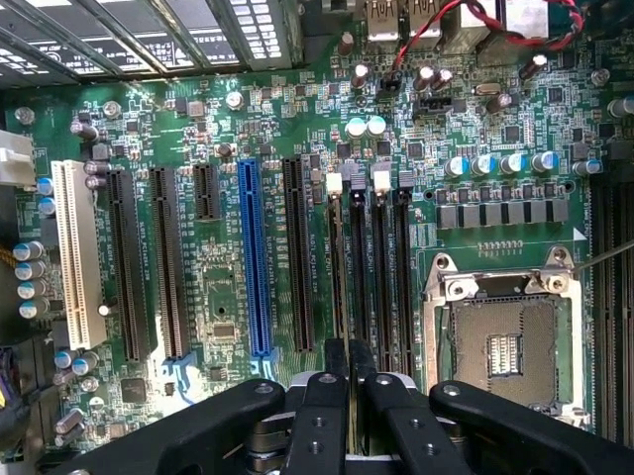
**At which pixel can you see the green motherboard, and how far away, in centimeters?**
x=227, y=276, 19.0 cm

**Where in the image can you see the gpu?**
not visible

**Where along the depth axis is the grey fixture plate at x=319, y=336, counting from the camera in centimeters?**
no grey fixture plate in view

